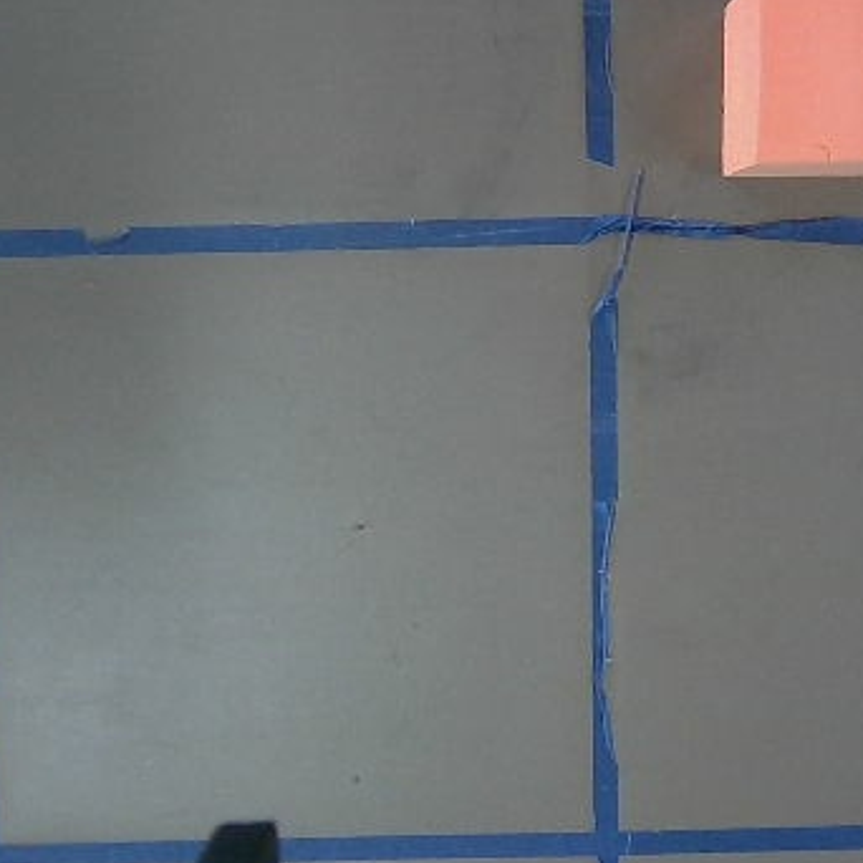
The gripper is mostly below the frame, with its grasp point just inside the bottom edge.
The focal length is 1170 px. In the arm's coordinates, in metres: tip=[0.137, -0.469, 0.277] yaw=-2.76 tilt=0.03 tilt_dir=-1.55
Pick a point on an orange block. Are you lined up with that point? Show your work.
Orange block: pixel (831, 49)
Going straight down, the gripper lands at: (572, 517)
Error right in the picture: about 0.082 m
Error up in the picture: about 0.156 m
Picture right, in the arm's axes = (cos(yaw), sin(yaw)) = (cos(-2.76), sin(-2.76)) = (-0.928, -0.372)
Picture up, in the arm's axes = (-sin(yaw), cos(yaw)) = (0.372, -0.928)
Move = error right * picture right + error up * picture up = 0.082 * (-0.928, -0.372) + 0.156 * (0.372, -0.928) = (-0.018, -0.175) m
Goal = tip + move = (0.137, -0.469) + (-0.018, -0.175) = (0.119, -0.644) m
Length of the move = sqrt((-0.018)^2 + (-0.175)^2) = 0.176 m
Lined up (within 0.02 m)? 0.176 >= 0.02, so no
